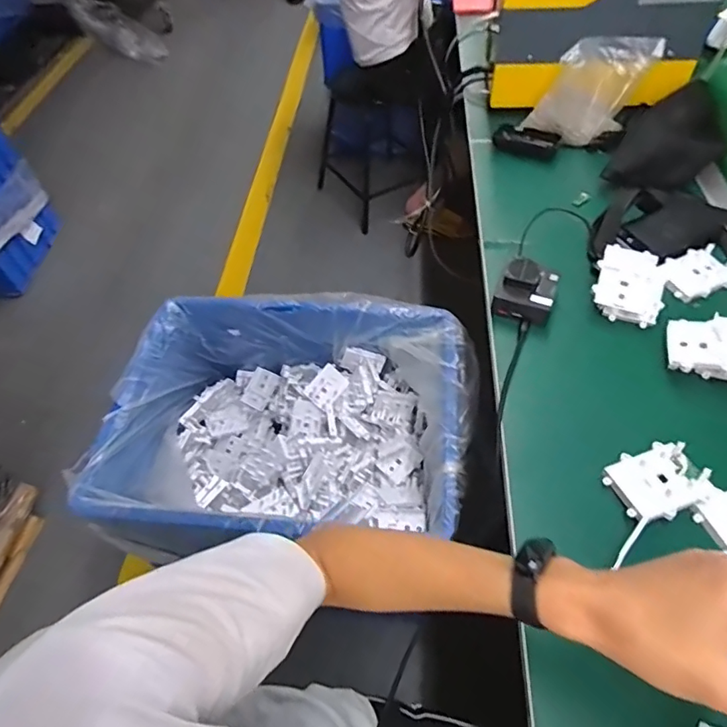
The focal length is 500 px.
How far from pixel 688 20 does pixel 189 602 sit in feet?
3.357

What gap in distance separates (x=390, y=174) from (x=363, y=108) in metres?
0.367

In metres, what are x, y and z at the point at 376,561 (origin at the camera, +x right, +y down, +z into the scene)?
(0.011, 0.172, 0.434)

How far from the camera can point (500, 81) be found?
2.856ft

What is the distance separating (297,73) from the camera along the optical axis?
242.3cm

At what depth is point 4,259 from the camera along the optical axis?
1569 millimetres

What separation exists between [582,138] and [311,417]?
667 millimetres

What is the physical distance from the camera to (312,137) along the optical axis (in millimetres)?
2100

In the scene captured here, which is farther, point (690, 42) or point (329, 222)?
point (329, 222)

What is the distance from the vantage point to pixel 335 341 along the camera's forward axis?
3.078ft

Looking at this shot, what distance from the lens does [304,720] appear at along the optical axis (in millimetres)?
496

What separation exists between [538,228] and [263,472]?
594mm

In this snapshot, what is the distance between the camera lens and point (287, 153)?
2085 mm

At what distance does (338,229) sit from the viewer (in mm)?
1819

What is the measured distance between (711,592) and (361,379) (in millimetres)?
706

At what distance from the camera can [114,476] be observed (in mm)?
736

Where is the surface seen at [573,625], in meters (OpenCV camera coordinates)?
(0.125, 0.157, 0.299)

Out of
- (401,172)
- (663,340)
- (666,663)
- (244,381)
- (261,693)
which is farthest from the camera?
(401,172)

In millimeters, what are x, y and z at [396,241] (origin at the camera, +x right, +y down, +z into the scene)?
(116, -422, 1728)

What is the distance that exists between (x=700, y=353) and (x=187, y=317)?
0.784 m

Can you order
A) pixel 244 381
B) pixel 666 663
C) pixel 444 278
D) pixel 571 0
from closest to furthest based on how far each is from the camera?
pixel 666 663 < pixel 571 0 < pixel 244 381 < pixel 444 278

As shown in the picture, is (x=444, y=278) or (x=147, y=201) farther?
(x=147, y=201)

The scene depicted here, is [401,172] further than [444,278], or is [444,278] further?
[401,172]
